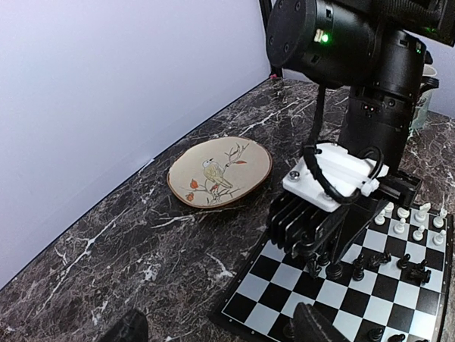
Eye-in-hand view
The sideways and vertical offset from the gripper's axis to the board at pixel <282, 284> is 8.0cm right and 15.1cm down.
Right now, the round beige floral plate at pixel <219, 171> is 41.7cm from the gripper tips.
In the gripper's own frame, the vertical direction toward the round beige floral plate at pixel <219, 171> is down.
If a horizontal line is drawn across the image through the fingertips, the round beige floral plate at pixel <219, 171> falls above it.
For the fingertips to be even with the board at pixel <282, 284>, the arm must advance 16.2cm.
